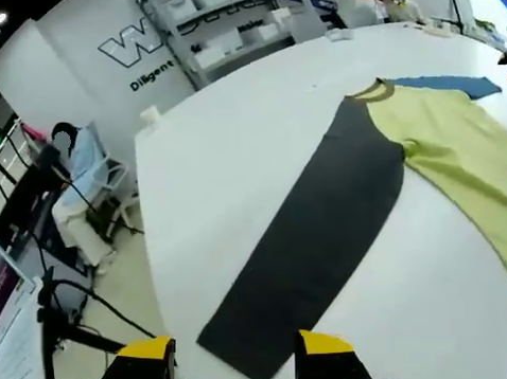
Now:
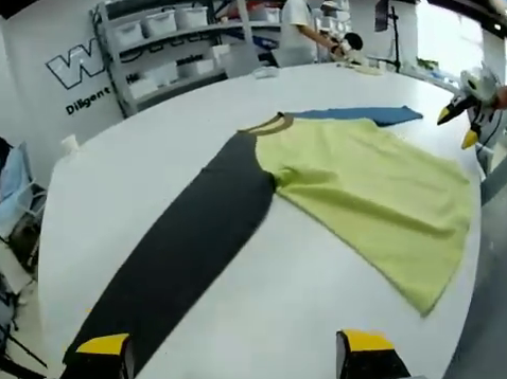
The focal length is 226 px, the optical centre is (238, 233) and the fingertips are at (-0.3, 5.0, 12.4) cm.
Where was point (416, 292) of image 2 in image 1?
out of view
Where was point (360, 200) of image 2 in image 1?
[477, 180]
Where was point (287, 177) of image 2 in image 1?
[413, 148]
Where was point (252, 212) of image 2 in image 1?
[391, 182]
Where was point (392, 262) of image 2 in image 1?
[503, 241]
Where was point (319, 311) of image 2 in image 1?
[452, 284]
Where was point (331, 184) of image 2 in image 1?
[451, 160]
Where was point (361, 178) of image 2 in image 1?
[471, 156]
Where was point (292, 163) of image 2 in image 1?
[413, 134]
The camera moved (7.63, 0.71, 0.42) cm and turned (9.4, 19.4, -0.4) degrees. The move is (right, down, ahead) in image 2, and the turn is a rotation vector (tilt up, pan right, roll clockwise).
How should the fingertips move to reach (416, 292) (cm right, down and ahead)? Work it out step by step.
Match in image 1: out of view, so can't triangulate
Depth ~ 15.3 cm
Right of the camera ~ 16.3 cm
Down from the camera ~ 5.4 cm
From the fingertips = (right, down, depth) - fingertips = (16.3, 5.4, 15.3) - (-0.3, 5.0, 12.4) = (16.6, 0.4, 2.9) cm
Between the fingers? no
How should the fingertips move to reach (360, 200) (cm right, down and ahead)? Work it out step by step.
Match in image 1: (477, 180)
Lens distortion: too large to triangulate
Depth ~ 22.9 cm
Right of the camera ~ 13.9 cm
Down from the camera ~ -3.8 cm
From the fingertips = (right, down, depth) - fingertips = (13.9, -3.8, 22.9) - (-0.3, 5.0, 12.4) = (14.2, -8.8, 10.5) cm
Between the fingers? no
